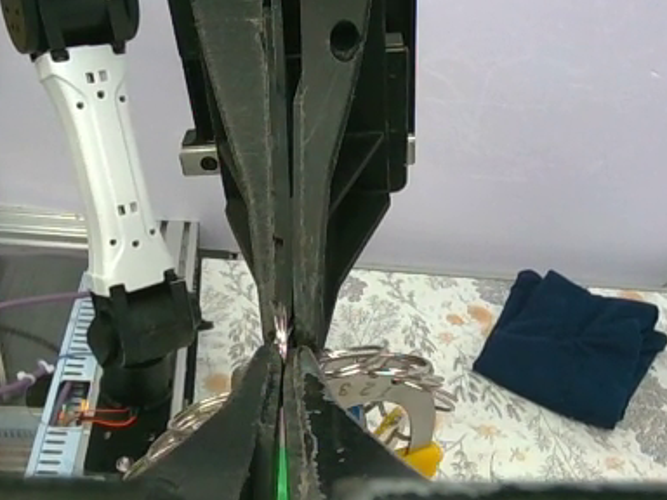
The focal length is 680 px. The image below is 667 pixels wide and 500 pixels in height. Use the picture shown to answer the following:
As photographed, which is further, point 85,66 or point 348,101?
point 85,66

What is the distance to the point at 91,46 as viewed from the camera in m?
0.511

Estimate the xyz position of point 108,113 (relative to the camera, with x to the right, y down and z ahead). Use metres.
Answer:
(-0.175, -0.106, 0.523)

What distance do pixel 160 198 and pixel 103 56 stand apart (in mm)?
383

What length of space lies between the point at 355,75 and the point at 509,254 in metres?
0.853

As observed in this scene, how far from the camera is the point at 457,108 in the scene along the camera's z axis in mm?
851

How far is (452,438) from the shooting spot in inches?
26.96

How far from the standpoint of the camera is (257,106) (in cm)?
17.4

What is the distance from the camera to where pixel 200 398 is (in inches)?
26.35

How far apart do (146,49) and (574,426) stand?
62.7 cm

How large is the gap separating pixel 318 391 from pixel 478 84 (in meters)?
0.776

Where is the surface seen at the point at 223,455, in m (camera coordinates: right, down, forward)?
(-0.014, 0.026, 0.084)

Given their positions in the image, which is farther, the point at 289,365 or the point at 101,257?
the point at 101,257

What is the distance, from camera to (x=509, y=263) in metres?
1.002

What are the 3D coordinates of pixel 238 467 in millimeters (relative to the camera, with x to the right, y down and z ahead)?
(-11, 26, 80)

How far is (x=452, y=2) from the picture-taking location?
774 millimetres

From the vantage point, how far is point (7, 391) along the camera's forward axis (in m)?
0.621

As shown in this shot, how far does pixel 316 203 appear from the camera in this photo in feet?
0.564

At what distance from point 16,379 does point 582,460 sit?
0.573 m

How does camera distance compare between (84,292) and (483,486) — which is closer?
(483,486)

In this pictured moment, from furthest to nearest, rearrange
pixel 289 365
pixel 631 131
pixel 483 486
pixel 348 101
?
pixel 631 131, pixel 348 101, pixel 289 365, pixel 483 486

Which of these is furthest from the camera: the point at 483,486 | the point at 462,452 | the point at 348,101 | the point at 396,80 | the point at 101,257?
the point at 462,452

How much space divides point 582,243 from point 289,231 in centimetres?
90.1
